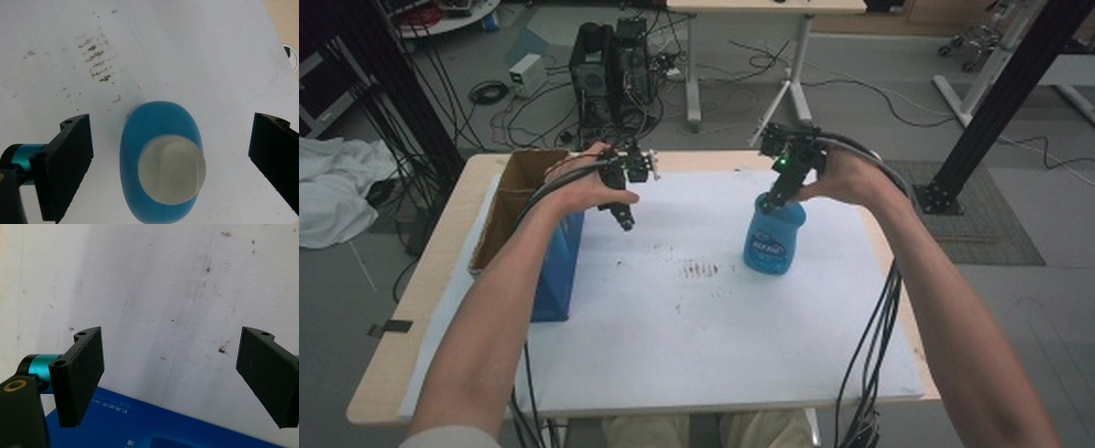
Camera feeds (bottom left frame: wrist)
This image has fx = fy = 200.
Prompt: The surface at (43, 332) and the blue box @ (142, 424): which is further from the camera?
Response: surface at (43, 332)

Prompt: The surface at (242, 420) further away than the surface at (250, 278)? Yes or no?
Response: Yes

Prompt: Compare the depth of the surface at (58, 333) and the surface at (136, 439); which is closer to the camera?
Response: surface at (136, 439)

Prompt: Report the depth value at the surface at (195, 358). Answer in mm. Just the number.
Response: 199

